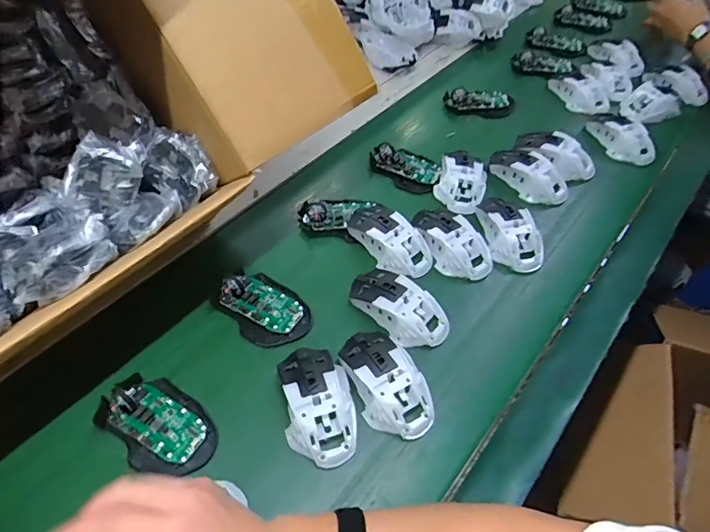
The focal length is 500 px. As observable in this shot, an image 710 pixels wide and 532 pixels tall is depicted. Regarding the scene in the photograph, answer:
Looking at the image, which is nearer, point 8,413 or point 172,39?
point 172,39

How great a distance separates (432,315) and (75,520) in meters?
0.354

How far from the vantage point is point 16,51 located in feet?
1.516

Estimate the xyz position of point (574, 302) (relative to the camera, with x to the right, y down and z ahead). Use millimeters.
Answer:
(253, 42, 571)

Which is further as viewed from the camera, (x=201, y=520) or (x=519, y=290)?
(x=519, y=290)

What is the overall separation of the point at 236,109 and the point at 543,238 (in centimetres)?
38.3

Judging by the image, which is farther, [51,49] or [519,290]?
[519,290]

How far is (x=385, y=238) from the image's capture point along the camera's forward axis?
573mm

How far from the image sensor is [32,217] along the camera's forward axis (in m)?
0.463

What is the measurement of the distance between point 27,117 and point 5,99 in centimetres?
2.2

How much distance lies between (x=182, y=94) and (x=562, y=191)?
48.3cm

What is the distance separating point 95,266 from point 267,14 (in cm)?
28.3

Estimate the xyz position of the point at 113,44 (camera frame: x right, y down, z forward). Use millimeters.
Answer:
(-251, -231, 515)

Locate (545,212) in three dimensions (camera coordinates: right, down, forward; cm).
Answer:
(24.4, -6.9, 63.4)

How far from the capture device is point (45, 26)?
0.471m

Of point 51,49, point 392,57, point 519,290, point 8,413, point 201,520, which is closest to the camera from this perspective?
point 201,520

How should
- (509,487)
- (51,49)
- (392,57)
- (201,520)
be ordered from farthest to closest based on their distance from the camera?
(392,57), (51,49), (509,487), (201,520)

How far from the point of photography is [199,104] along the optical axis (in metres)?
0.474

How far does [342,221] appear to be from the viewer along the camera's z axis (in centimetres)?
62.3

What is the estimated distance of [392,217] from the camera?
0.598 meters

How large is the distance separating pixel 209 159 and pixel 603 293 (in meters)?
0.468

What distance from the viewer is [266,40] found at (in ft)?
1.573

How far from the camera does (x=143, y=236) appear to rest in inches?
17.95
